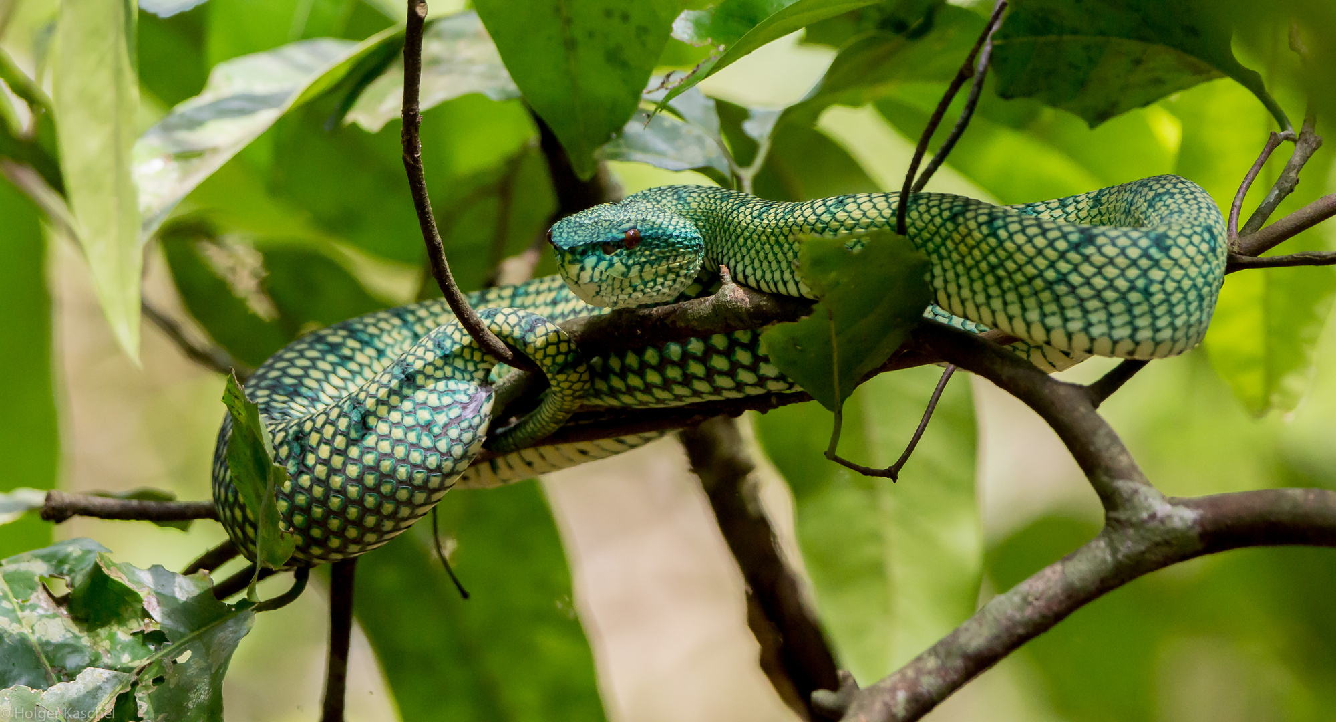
Query: Could you check if the thin twig seen at (x=121, y=508) is closer to the camera than 40 cm?
A. No
B. Yes
Result: B
Query: distance camera the green leaf seen at (x=886, y=523)
A. 31.1 cm
B. 20.2 cm
Result: A
Query: farther from camera: the point at (x=517, y=547) or the point at (x=415, y=375)?
A. the point at (x=415, y=375)
B. the point at (x=517, y=547)
Result: B
